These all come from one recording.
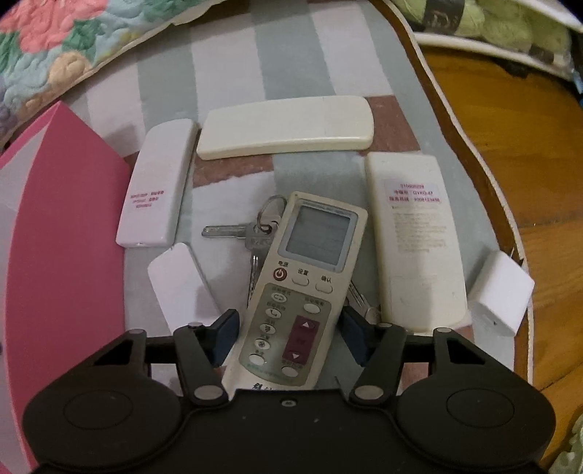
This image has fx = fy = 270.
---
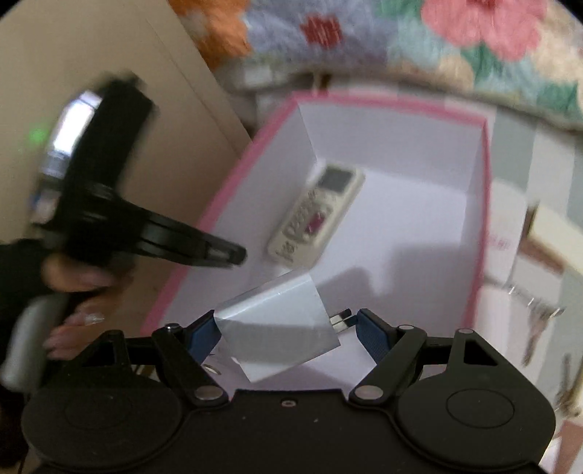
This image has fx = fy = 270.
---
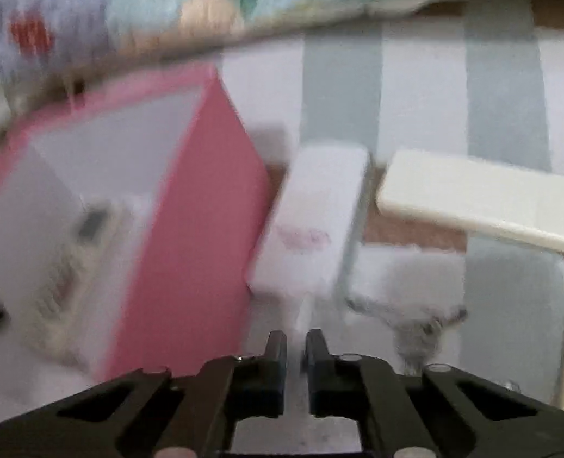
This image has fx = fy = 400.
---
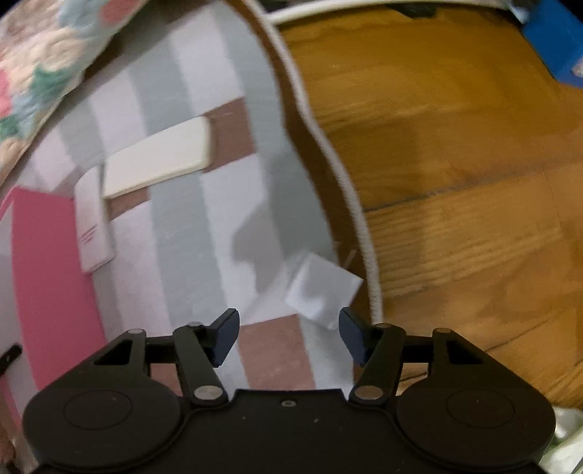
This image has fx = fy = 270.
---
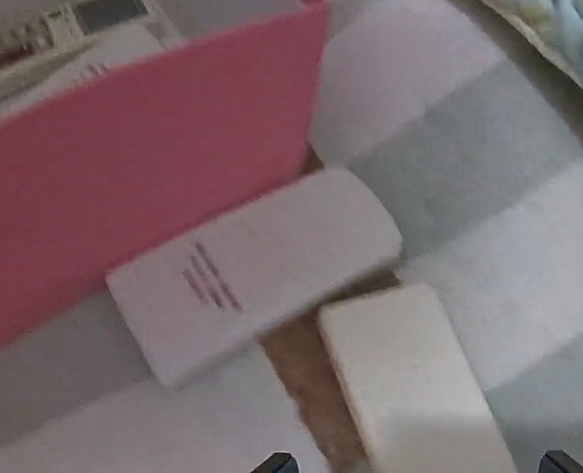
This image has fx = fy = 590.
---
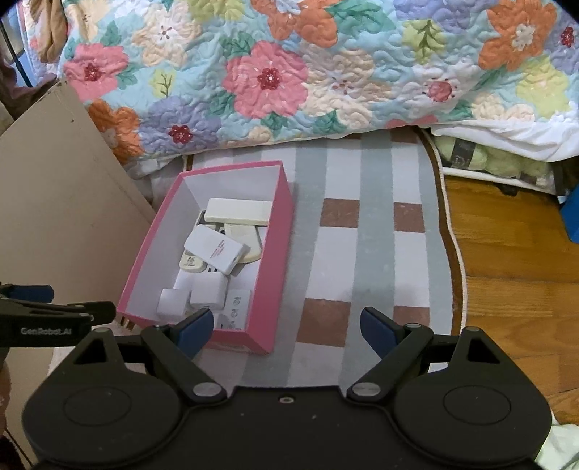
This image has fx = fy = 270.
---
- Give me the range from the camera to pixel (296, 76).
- 0.396 m
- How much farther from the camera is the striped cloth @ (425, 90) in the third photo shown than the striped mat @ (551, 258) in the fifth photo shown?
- 0.040 m
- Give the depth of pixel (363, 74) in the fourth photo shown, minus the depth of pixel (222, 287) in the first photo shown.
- 0.030 m
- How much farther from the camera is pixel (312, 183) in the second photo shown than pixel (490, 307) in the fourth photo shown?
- 0.137 m
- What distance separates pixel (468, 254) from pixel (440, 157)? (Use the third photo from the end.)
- 0.082 m
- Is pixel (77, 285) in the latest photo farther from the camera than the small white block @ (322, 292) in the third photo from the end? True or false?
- true
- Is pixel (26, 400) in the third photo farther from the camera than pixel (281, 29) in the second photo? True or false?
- true
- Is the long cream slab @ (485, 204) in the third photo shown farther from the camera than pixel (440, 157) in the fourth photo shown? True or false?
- true
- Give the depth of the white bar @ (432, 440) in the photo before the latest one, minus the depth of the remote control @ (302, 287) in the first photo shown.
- 0.052 m
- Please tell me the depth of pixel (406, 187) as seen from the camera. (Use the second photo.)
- 0.283 m
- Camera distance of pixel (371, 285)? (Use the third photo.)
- 0.234 m
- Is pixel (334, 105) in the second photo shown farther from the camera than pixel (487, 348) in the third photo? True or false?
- true
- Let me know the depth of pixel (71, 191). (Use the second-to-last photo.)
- 0.187 m
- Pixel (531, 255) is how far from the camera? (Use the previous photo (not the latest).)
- 0.250 m
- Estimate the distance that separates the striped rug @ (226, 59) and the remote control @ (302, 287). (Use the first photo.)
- 0.237 m
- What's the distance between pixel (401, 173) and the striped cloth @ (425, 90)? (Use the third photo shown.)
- 0.083 m
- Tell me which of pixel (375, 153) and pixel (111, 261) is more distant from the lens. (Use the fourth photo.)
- pixel (111, 261)
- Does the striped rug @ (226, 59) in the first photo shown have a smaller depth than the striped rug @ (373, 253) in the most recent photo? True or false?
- true
